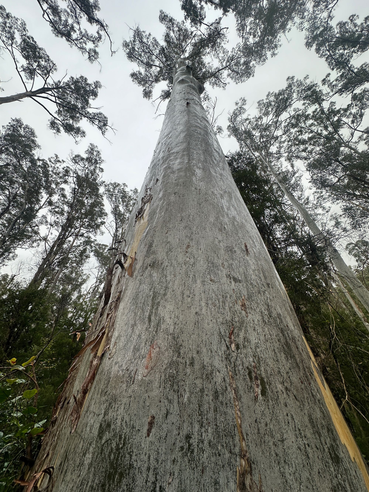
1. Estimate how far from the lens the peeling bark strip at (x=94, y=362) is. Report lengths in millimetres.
About 1737 millimetres
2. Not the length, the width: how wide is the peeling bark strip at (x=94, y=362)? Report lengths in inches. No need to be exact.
About 7 inches
